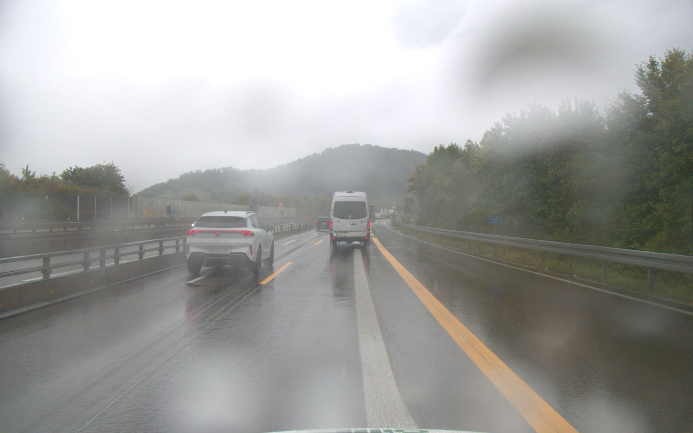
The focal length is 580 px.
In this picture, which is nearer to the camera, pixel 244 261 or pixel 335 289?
pixel 244 261

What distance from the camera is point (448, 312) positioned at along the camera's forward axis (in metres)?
9.28

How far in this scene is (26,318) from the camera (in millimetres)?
8709

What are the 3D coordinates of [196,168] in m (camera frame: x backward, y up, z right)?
(-13.86, 1.01, -3.71)

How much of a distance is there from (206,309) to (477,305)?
43.1 ft

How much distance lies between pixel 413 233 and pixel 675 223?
33522 millimetres

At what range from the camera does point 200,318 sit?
16061 mm

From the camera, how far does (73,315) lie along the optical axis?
10038 mm

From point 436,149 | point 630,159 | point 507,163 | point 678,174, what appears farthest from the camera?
point 436,149

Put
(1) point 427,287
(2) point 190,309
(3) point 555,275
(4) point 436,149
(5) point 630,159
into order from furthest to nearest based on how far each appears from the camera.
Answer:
(4) point 436,149, (5) point 630,159, (3) point 555,275, (2) point 190,309, (1) point 427,287

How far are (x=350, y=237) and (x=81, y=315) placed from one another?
1818 centimetres

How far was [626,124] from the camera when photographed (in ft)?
65.5

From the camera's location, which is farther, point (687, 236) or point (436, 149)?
point (436, 149)

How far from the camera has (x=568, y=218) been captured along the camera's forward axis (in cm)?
2502

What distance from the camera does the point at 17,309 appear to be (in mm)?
8889

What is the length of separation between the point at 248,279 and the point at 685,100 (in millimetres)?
14670

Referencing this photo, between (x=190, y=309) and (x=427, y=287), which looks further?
(x=190, y=309)

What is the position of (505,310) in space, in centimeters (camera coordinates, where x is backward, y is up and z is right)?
(-2335, -372, 612)

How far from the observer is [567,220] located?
25.1 m

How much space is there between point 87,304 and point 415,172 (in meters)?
67.0

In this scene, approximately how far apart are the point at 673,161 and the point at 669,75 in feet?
11.2

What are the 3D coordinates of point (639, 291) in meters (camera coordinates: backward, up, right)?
(-12.22, -1.57, 6.03)

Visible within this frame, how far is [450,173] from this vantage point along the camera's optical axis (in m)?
51.0
